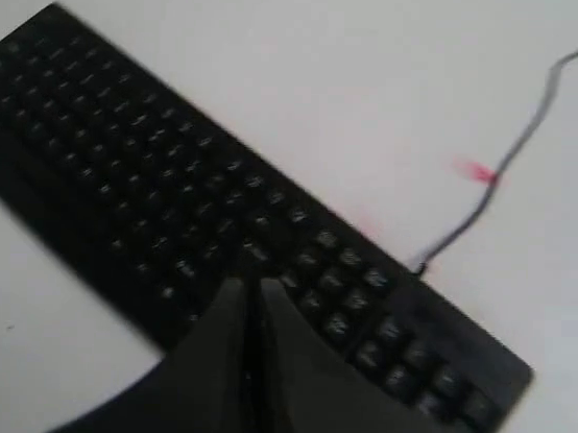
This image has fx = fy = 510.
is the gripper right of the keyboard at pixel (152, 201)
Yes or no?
Yes

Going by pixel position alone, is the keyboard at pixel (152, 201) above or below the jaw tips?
Above.

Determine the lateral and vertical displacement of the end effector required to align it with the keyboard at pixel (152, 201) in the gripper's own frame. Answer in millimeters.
Left by 61 mm, then down by 50 mm.

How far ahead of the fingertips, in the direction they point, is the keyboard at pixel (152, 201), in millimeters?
228 mm.

